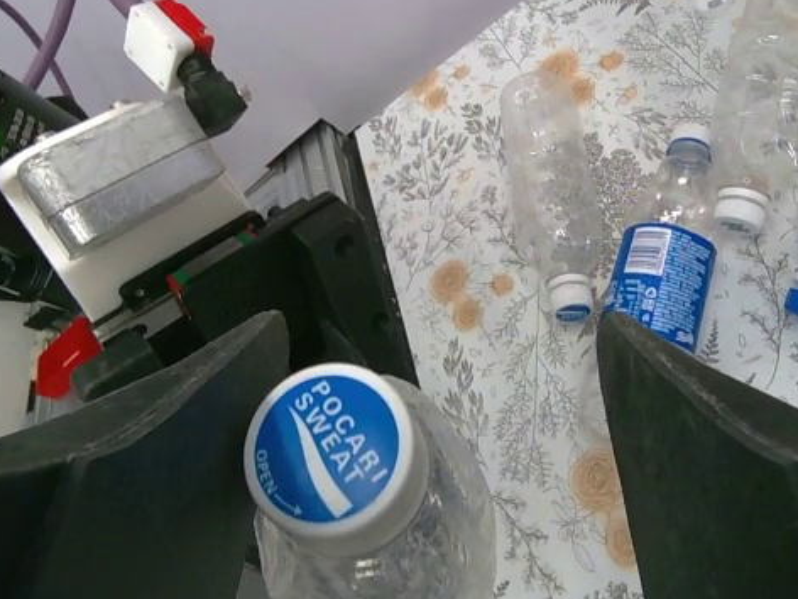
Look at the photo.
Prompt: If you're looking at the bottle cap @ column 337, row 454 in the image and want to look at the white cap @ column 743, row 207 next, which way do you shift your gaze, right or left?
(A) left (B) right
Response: (B) right

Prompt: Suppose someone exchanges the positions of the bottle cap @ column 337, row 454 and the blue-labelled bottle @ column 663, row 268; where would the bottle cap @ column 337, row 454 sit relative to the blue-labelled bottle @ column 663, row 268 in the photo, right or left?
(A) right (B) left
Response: (A) right

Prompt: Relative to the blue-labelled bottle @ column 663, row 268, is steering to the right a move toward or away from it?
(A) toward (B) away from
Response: (A) toward

